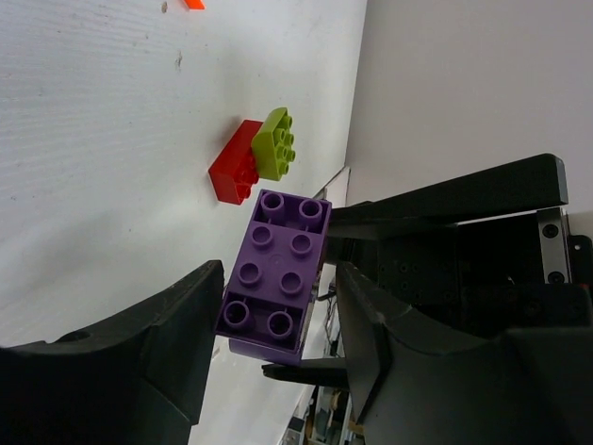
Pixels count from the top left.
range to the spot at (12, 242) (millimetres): 137
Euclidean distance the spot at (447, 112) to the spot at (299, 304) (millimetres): 676
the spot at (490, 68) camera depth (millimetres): 650
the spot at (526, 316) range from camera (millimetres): 155
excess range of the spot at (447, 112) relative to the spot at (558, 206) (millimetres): 550
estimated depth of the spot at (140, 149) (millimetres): 191
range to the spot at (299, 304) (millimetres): 134
